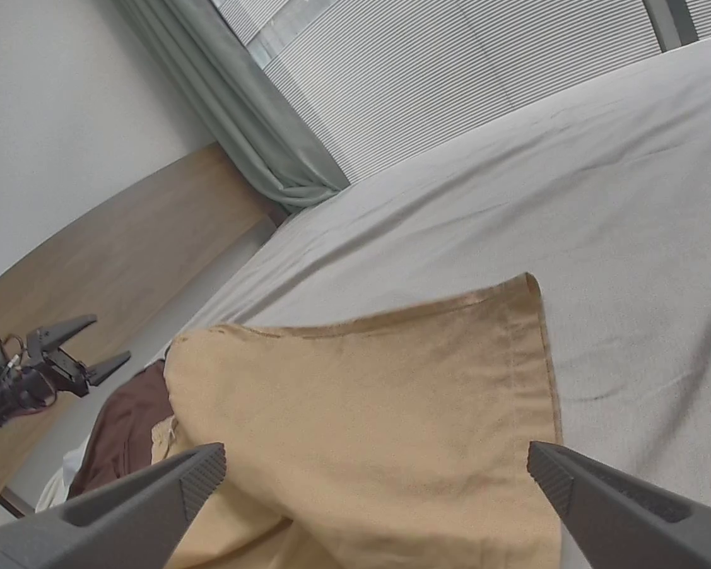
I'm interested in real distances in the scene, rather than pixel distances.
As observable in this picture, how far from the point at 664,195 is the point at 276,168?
49.98 inches

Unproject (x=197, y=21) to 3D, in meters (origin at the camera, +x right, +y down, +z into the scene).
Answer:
(-0.619, -0.999, 0.976)

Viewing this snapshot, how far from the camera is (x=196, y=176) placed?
1.173 meters

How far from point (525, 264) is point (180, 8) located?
4.932 feet

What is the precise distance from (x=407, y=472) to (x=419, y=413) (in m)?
0.059

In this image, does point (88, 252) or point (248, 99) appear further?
point (248, 99)

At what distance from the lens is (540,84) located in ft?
2.892

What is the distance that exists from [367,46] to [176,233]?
957 mm

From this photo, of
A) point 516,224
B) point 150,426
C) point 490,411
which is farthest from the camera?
point 150,426

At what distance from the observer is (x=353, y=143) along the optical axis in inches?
50.44

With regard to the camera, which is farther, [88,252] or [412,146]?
[412,146]

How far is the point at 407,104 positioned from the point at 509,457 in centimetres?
122.7

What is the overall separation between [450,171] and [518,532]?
67.3 centimetres

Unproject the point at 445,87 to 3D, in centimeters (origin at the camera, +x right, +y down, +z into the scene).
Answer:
(31.0, -69.2, 101.7)

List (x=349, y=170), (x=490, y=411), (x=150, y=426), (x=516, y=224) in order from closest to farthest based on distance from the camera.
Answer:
(x=490, y=411), (x=516, y=224), (x=150, y=426), (x=349, y=170)

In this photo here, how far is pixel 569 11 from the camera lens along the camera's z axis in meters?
0.702

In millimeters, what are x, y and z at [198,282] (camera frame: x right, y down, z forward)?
(-572, -6, 1131)

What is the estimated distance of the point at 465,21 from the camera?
85.5cm

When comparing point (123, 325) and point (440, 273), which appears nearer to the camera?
point (440, 273)

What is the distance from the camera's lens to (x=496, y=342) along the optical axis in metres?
0.224

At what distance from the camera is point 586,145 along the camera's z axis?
38.8cm

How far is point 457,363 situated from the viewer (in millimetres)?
235

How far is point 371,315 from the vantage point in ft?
1.157
